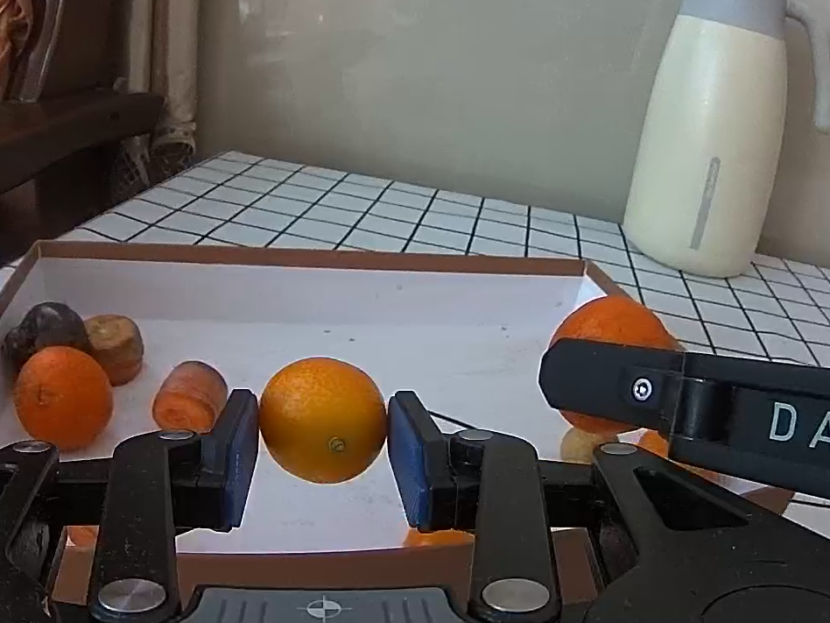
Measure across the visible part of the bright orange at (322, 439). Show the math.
Physical span ≈ 2.9 cm
Edge pixels: (322, 357), (322, 484)
Span in pixels = 484 − 357 = 127 px
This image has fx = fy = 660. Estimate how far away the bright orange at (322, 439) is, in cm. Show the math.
Depth = focal length × physical span / span in pixels = 660 × 2.9 / 127 = 15.1 cm
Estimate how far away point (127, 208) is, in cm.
52.4
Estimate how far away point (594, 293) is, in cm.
36.6
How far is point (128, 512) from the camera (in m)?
0.08
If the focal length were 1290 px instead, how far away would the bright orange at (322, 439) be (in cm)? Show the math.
Depth = focal length × physical span / span in pixels = 1290 × 2.9 / 127 = 29.5 cm
